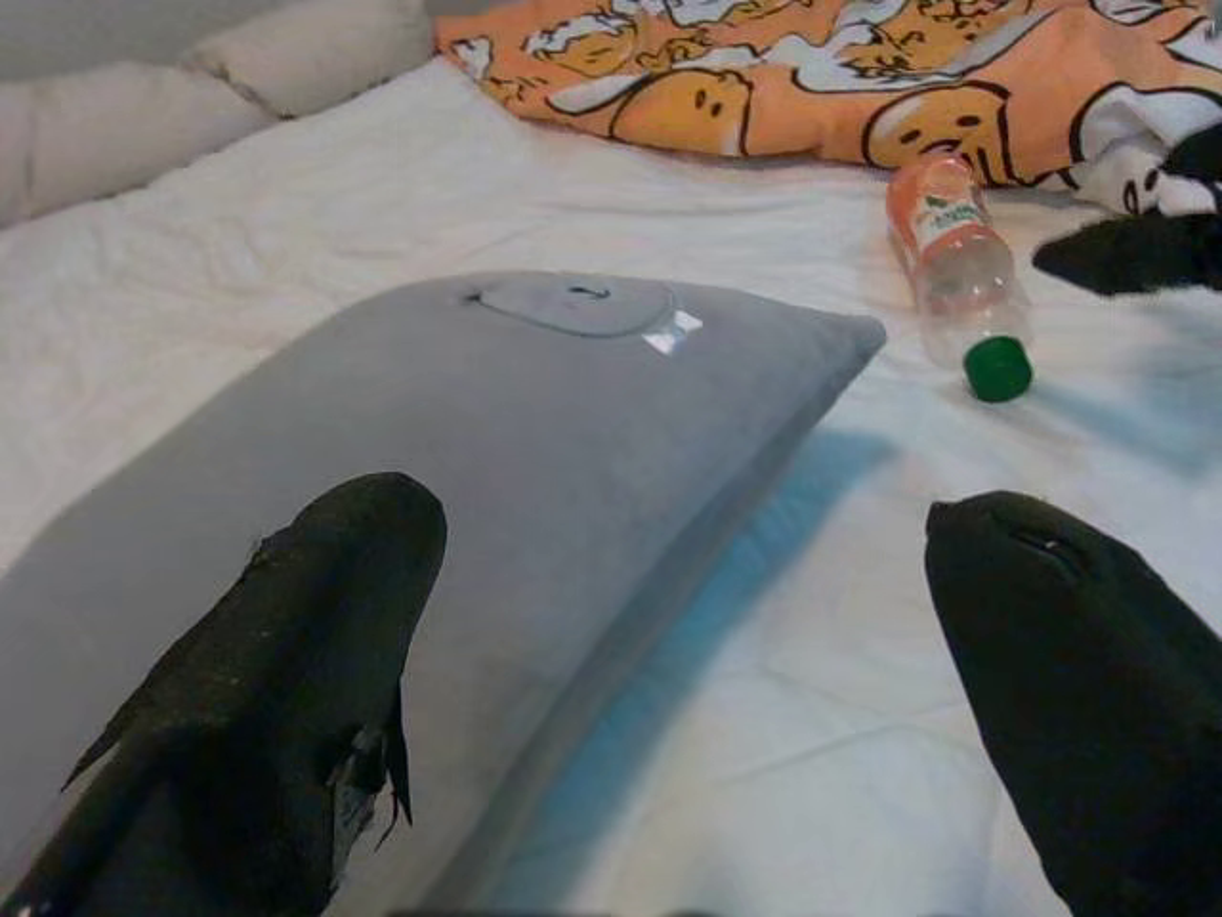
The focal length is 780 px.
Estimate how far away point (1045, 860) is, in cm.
7.5
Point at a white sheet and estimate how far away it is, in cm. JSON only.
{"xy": [791, 765], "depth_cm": 29.1}
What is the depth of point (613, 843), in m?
0.28
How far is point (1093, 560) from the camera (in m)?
0.07
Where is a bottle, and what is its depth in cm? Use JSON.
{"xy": [957, 258], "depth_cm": 43.7}
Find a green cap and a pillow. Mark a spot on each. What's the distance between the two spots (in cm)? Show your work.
Green cap: at (999, 371), depth ≈ 39.0 cm
Pillow: at (596, 425), depth ≈ 26.1 cm
Difference across the image ≈ 20.2 cm
Depth difference = 39.0 − 26.1 = 12.9 cm
Distance = √(difference across the image² + depth difference²) = √(20.2² + 12.9²) = 24.0 cm
